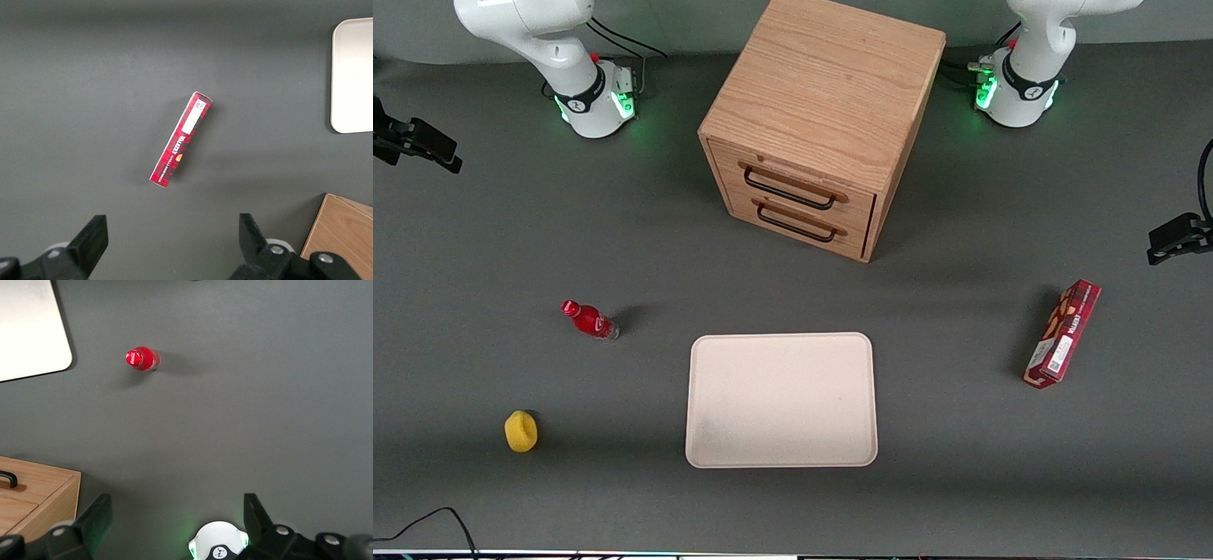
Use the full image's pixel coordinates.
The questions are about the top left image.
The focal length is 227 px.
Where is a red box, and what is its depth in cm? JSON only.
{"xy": [180, 140], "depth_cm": 47.7}
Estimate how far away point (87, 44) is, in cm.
51.7
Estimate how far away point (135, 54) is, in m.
0.521
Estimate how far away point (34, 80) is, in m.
0.527
